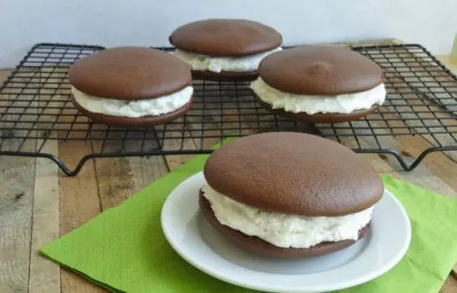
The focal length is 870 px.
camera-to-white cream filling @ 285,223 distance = 45.4 centimetres
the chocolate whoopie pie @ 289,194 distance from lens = 44.9 centimetres
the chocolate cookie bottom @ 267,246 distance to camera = 45.8 centimetres
